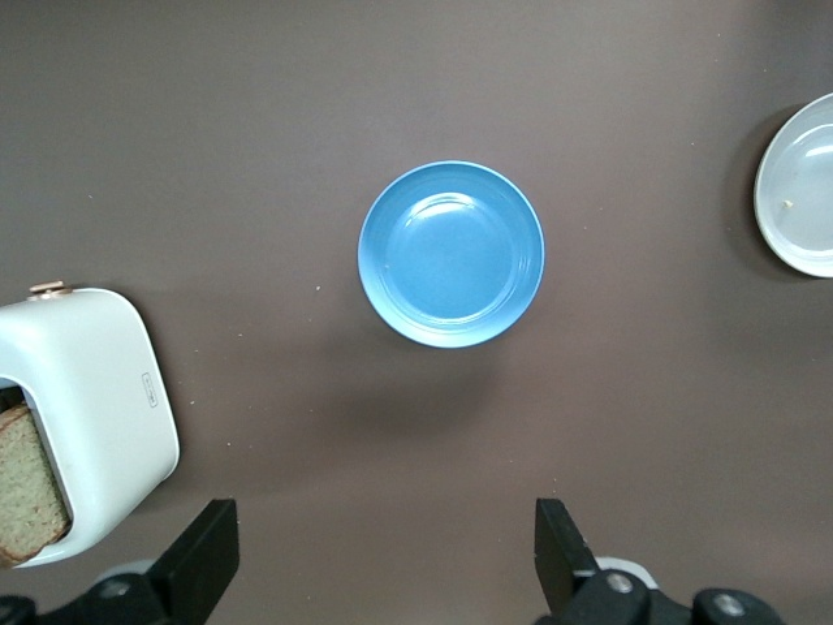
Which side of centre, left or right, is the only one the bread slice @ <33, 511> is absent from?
Right

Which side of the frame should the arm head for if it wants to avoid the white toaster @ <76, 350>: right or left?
Right

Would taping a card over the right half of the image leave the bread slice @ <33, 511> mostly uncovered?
Yes

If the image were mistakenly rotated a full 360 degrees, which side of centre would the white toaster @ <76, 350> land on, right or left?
Left

